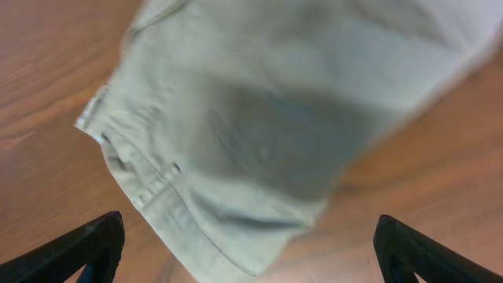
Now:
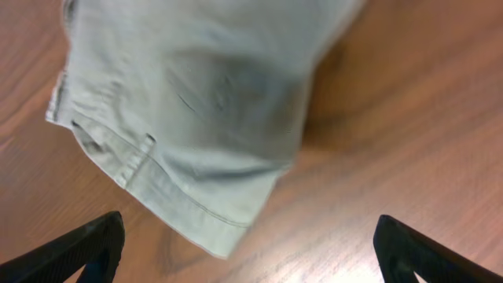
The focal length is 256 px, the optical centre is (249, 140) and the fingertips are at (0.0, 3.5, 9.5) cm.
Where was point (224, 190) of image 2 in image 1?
[243, 235]
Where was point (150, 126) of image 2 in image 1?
[180, 156]
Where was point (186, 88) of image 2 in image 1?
[228, 132]
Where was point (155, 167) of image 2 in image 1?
[174, 197]
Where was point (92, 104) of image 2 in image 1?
[127, 123]
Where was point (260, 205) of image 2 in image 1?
[272, 258]
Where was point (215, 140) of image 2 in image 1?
[246, 187]
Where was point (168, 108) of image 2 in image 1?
[204, 145]
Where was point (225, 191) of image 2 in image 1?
[244, 237]
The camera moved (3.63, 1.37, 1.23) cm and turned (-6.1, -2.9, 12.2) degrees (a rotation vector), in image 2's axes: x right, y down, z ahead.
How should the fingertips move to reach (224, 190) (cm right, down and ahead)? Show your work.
In image 1: (243, 235)
Lens distortion: small
Corrected for the turn = (243, 235) rotated by (6.1, 2.9, -12.2) degrees = (273, 203)
Shift in x = 273 - 224 = 49 px
Pixels from centre = 273 - 249 = 24 px
Depth = (focal length × move right - pixels from centre × move ahead) / shift = (256 × 3.63 - 24 × 1.23) / 49 = (929.28 - 29.52) / 49 = 899.76 / 49 = 18.4 cm
Right of the camera = (x - centre x) × depth / focal length = (224 - 249) × 18.4 / 256 = -1.8 cm
Down from the camera = (y - centre y) × depth / focal length = (190 - 140) × 18.4 / 256 = 3.6 cm
From the fingertips = (right, down, depth) - fingertips = (-1.8, 3.6, 18.4) - (0.0, 3.5, 9.5) = (-1.8, 0.1, 8.9) cm
Between the fingers? no
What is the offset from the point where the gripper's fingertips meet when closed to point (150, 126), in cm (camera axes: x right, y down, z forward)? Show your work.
In image 1: (180, 156)
Lens distortion: small
Corrected for the turn = (180, 156) rotated by (6.1, 2.9, -12.2) degrees = (196, 142)
Shift in x = 196 - 150 = 46 px
Pixels from centre = 196 - 249 = -53 px
Depth = (focal length × move right - pixels from centre × move ahead) / shift = (256 × 3.63 - (-53) × 1.23) / 46 = (929.28 - (-65.19)) / 46 = 994.47 / 46 = 21.6 cm
Right of the camera = (x - centre x) × depth / focal length = (150 - 249) × 21.6 / 256 = -8.4 cm
Down from the camera = (y - centre y) × depth / focal length = (126 - 140) × 21.6 / 256 = -1.2 cm
From the fingertips = (right, down, depth) - fingertips = (-8.4, -1.2, 21.6) - (0.0, 3.5, 9.5) = (-8.4, -4.7, 12.1) cm
Between the fingers? no
